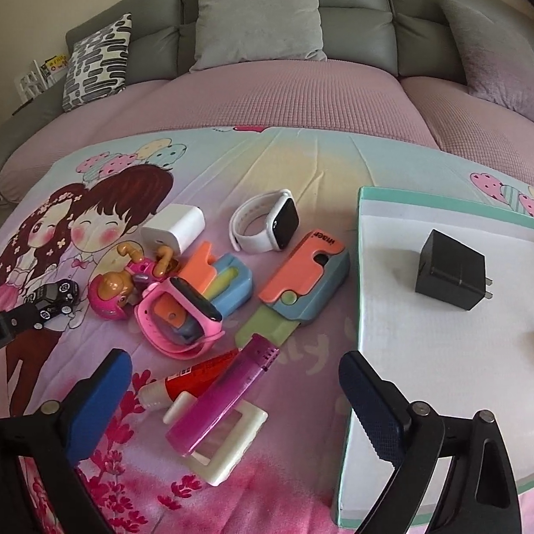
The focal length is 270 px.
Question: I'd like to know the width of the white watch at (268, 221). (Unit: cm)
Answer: 5.8

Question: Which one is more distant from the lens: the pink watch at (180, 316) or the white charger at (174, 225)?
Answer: white charger

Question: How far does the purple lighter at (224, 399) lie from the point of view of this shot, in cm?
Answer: 13.1

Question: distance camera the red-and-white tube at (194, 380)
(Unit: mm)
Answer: 151

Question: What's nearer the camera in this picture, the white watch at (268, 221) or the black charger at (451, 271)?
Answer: black charger

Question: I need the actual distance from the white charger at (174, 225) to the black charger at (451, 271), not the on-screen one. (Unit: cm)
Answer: 21.1

